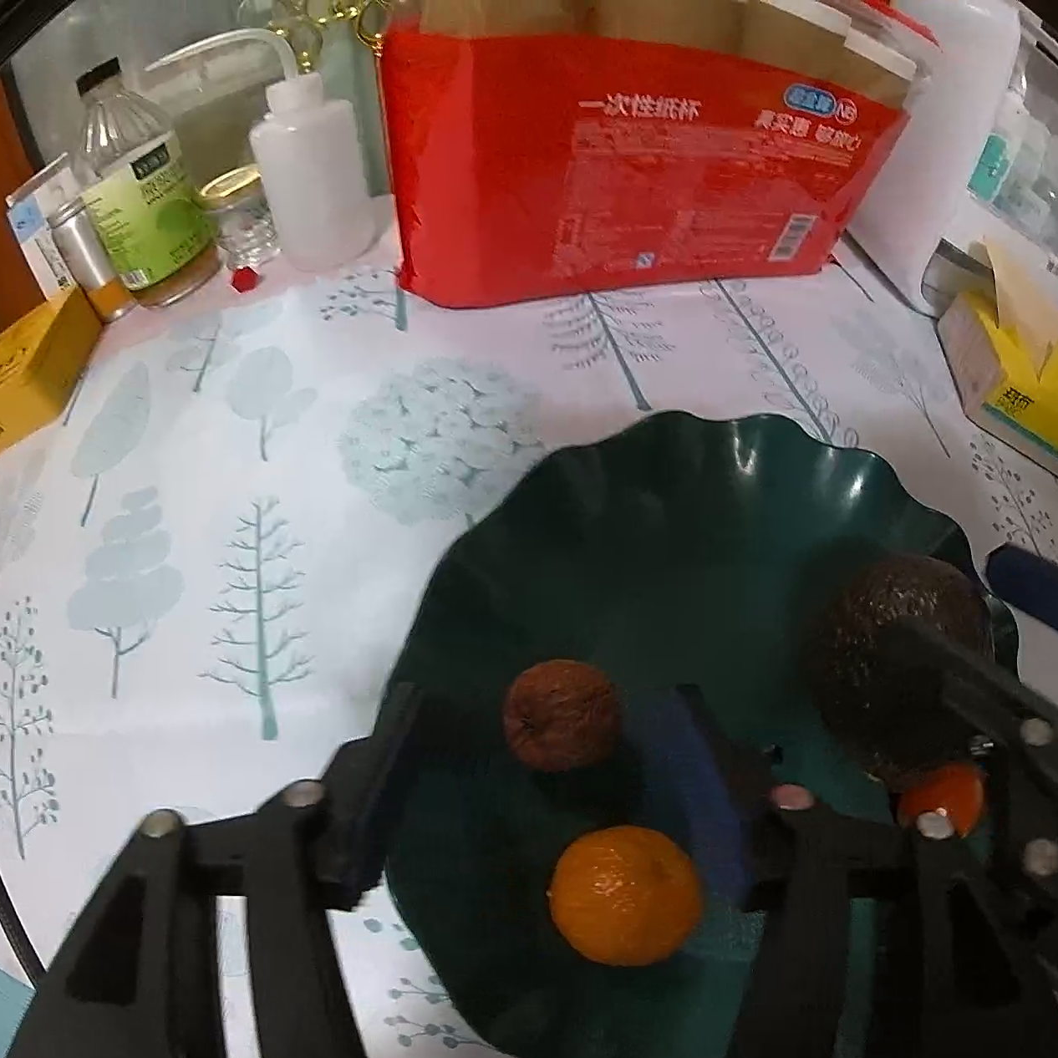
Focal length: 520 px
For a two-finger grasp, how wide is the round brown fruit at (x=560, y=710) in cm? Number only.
3.1

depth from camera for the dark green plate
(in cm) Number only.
17.3

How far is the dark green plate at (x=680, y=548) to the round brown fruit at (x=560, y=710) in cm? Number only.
7.6

